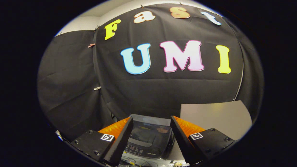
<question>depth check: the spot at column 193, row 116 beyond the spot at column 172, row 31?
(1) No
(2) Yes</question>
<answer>1</answer>
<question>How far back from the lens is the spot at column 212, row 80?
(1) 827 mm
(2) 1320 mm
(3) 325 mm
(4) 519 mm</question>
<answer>4</answer>
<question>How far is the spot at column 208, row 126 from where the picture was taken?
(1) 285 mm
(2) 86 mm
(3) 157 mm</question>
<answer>3</answer>
